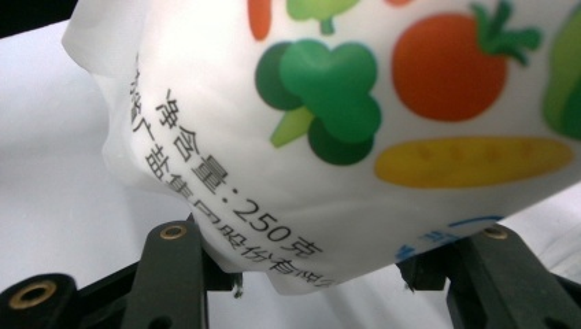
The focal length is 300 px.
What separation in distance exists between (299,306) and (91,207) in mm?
122

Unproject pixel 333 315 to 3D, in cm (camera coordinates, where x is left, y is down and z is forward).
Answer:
(-1.7, 6.0, 11.8)

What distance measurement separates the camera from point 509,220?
13.8cm

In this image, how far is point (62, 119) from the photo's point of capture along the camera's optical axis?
208 millimetres

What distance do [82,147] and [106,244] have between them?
0.261 ft

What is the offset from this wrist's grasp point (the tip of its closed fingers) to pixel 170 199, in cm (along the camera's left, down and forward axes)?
(7.2, 1.2, 4.6)

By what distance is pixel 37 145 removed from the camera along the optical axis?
0.19 metres

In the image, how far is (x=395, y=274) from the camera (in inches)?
4.98

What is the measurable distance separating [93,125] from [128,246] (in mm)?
105

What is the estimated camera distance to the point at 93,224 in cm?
15.2

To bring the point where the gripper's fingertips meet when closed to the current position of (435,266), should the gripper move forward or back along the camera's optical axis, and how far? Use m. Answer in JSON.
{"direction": "back", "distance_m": 0.038}

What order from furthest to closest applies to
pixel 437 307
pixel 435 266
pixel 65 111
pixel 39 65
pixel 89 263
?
pixel 39 65, pixel 65 111, pixel 89 263, pixel 437 307, pixel 435 266

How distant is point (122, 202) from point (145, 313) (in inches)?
5.04

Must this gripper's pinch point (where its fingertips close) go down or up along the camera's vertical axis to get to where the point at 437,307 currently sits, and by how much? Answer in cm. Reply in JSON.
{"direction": "down", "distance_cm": 5.0}

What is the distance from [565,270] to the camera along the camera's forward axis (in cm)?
12.3

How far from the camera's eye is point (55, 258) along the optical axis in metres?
0.14

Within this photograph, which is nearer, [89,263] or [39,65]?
[89,263]

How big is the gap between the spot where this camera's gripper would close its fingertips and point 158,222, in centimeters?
8.7

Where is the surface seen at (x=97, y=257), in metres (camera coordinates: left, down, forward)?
(0.091, 0.044, 0.140)

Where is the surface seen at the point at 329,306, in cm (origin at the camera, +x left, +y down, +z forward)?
(-1.6, 5.8, 12.0)

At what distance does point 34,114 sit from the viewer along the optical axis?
0.21m

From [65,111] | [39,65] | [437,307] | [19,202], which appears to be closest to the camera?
[437,307]

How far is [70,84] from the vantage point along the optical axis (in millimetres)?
236

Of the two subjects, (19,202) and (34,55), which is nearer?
(19,202)

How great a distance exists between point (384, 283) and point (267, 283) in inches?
1.94

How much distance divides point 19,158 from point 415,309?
0.24 metres

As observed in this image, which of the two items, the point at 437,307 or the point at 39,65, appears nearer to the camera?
the point at 437,307
